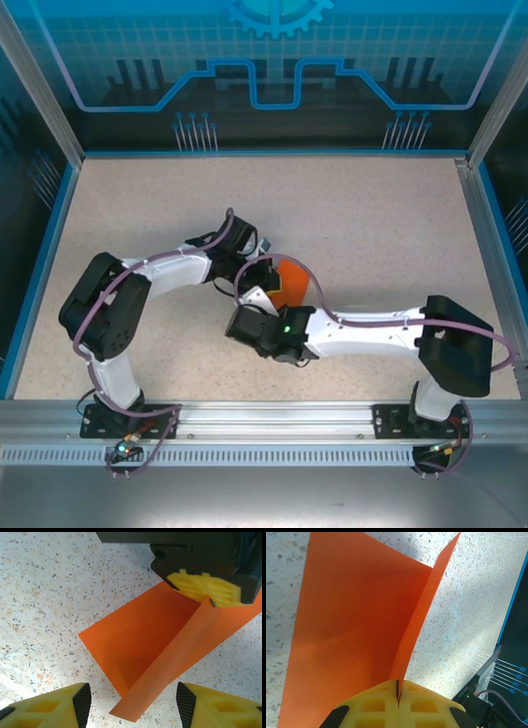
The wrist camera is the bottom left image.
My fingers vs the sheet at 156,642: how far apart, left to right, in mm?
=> From here, 24 mm to the right.
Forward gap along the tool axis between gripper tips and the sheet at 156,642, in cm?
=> About 7.8 cm along the axis.
